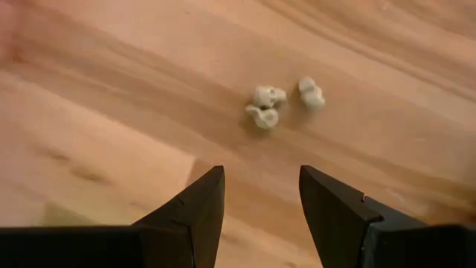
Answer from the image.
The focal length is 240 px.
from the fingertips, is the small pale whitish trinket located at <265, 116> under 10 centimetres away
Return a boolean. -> True
